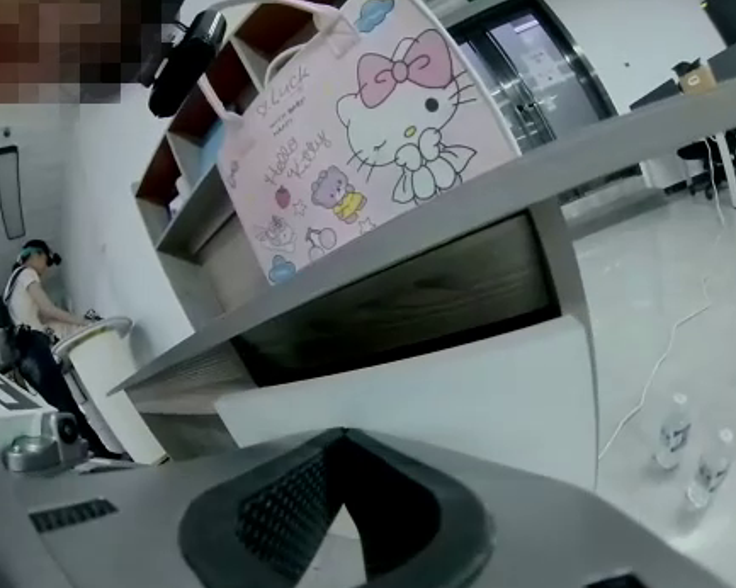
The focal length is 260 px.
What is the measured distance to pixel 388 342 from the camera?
149mm

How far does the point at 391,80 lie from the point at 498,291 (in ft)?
0.730

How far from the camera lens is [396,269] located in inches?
4.84

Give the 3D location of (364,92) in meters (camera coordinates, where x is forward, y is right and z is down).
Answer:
(0.220, -0.001, -0.201)

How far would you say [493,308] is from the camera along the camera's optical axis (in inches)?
4.69

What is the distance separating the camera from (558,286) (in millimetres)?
89

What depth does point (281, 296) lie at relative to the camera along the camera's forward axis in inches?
3.46

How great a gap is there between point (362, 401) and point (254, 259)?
0.691 meters

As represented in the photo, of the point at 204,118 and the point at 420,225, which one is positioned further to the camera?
the point at 204,118

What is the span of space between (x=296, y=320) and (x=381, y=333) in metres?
0.056

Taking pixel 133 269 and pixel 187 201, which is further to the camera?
pixel 133 269

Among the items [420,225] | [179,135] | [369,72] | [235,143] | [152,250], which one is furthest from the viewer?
[152,250]

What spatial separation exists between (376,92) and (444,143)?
8.6 centimetres

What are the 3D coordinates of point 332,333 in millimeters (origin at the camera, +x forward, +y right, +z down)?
(157, -22, 25)

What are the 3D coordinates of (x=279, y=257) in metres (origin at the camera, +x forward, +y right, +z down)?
(0.348, -0.124, -0.052)

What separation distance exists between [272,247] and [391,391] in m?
0.306

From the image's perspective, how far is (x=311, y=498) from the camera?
74 millimetres

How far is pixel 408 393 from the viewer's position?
10.0cm

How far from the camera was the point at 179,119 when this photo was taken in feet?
1.657

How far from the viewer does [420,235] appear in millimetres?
64

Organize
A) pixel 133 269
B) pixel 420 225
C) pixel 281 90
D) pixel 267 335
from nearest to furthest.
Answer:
pixel 420 225, pixel 267 335, pixel 281 90, pixel 133 269

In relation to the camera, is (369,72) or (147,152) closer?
(369,72)

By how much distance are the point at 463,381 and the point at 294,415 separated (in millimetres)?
80
